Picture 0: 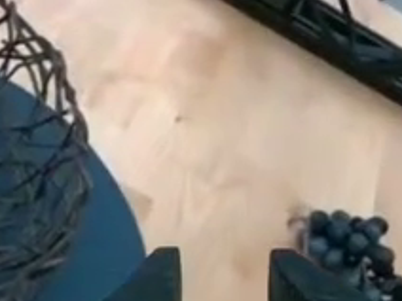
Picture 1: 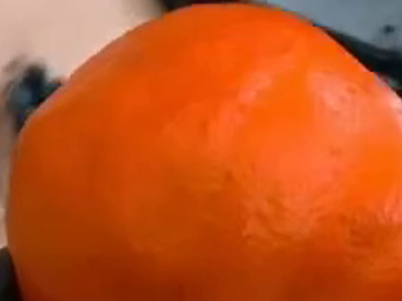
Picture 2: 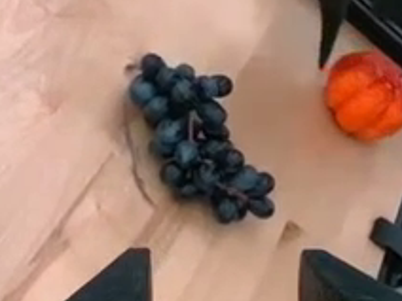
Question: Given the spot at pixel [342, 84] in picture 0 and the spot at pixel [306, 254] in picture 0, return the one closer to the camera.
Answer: The spot at pixel [306, 254] in picture 0 is closer.

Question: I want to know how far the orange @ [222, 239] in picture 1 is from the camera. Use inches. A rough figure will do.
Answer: Its depth is about 3 inches.

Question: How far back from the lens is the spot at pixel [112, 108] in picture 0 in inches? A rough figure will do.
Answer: Close to 21 inches.

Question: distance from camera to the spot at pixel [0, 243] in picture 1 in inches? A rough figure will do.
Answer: Around 17 inches.

